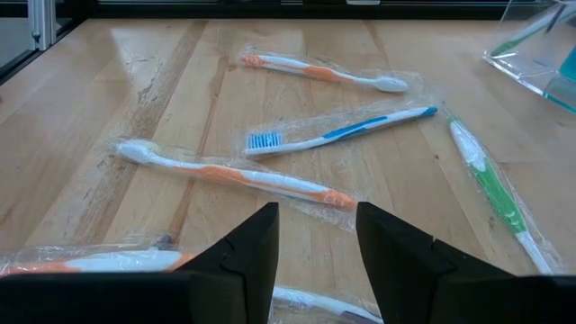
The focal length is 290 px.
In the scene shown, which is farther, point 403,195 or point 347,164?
point 347,164

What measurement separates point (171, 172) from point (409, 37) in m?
0.359

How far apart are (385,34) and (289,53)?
5.76 inches

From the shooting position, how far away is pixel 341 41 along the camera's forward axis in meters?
0.382

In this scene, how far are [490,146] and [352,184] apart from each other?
5.09 inches

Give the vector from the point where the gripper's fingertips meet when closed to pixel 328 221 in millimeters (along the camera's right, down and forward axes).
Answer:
(14, 18, 78)

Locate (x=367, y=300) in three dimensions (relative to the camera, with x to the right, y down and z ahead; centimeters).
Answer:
(4.1, 7.1, 15.3)

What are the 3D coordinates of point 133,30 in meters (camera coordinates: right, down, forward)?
(-0.220, -0.191, 0.407)

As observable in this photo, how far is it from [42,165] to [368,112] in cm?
27.2

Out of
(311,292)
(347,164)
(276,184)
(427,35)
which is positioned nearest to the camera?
(311,292)

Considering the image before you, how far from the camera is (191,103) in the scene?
279 mm

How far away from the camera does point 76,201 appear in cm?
19.6

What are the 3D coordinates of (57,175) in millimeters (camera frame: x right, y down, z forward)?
(-171, 8, 212)

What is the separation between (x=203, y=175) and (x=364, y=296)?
0.130 metres

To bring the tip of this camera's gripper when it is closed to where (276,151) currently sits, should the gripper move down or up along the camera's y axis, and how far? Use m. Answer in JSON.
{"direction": "up", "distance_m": 0.029}

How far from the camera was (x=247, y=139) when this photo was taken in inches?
9.42

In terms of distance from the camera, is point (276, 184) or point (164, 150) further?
point (164, 150)

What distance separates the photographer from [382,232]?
0.081 m

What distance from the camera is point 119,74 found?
319 millimetres

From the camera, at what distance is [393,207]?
195mm

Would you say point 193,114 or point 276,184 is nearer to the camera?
point 276,184

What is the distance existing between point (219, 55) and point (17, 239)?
0.867 ft

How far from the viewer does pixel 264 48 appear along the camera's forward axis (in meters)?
0.367

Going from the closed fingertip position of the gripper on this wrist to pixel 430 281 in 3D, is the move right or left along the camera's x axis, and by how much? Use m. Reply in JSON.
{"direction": "right", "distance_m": 0.019}

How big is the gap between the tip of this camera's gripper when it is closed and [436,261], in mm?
51

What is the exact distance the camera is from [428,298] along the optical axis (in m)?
0.061

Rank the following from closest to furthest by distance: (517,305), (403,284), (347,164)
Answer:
(517,305)
(403,284)
(347,164)
